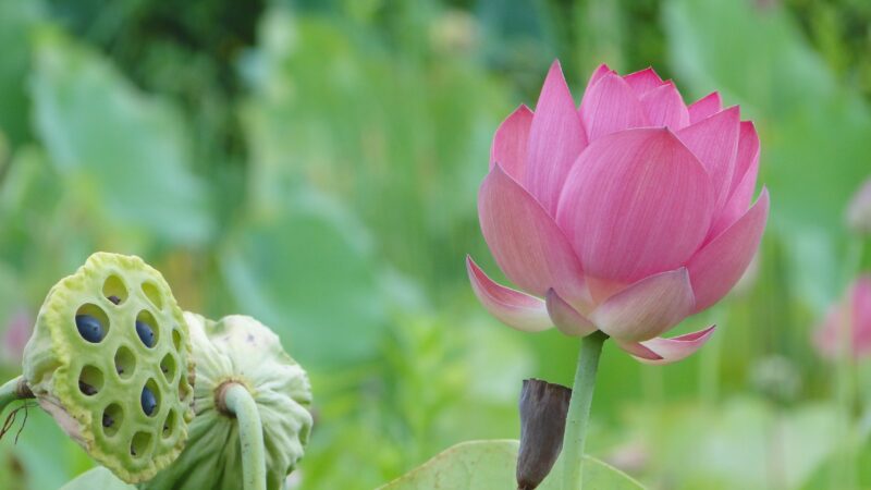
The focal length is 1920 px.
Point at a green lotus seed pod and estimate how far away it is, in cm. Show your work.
Position in the image: (114, 364)
Opposite edges: (90, 257), (143, 479)
Span in the image = sqrt((143 - 90)^2 + (479 - 257)^2) = 228 px
Real span: about 9.6 cm
Distance from the camera = focal length * real span / span in the image = 1920 * 9.6 / 228 = 80.8 cm
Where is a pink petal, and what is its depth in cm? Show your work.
Position in the image: (635, 205)
Opposite edges: (583, 261), (687, 150)
Span in the image = sqrt((687 - 583)^2 + (261 - 150)^2) = 152 px
Real span: about 6.7 cm
Distance from the camera = focal length * real span / span in the image = 1920 * 6.7 / 152 = 84.6 cm
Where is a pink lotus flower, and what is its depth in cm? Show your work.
Position in the image: (620, 212)
Opposite edges: (474, 289), (757, 136)
Span in the image = sqrt((757 - 474)^2 + (289 - 136)^2) = 322 px
Real span: about 14.2 cm
Distance from the camera = focal length * real span / span in the image = 1920 * 14.2 / 322 = 84.7 cm
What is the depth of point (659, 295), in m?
0.832
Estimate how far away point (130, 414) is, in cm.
80.3
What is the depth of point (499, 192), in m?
0.844
